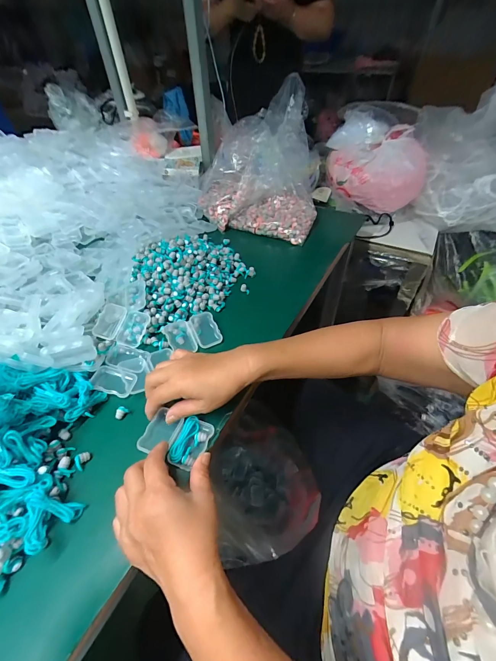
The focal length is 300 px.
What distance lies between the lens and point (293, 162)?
68.8cm

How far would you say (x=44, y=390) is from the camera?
355 millimetres

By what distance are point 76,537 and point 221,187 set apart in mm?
724

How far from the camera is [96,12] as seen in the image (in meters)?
0.71

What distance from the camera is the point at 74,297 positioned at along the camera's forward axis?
464 mm

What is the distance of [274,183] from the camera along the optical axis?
27.55 inches

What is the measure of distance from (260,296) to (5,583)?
18.41 inches

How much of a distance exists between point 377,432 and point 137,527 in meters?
0.40

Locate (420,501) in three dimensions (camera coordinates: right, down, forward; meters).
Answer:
(0.152, 0.151, 0.261)

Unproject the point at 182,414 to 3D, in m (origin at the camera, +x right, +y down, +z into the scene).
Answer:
(-0.076, 0.098, 0.344)

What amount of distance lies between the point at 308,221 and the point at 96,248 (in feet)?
1.54

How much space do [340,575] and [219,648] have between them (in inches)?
7.10

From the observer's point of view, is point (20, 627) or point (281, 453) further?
point (281, 453)

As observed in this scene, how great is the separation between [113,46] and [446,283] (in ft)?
3.64

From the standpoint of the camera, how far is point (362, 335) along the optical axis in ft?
1.22

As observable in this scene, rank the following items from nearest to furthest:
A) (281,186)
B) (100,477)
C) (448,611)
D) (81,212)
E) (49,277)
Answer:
(448,611) < (100,477) < (49,277) < (81,212) < (281,186)

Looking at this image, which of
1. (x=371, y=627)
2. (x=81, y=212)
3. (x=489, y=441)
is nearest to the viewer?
(x=489, y=441)

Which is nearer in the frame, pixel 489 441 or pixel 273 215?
pixel 489 441

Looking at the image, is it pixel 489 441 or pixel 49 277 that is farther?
pixel 49 277

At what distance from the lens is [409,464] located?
299 millimetres

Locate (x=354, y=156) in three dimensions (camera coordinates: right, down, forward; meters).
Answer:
(0.281, -0.458, 0.779)

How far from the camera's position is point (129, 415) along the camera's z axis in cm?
37.4

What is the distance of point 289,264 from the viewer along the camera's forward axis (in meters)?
0.62
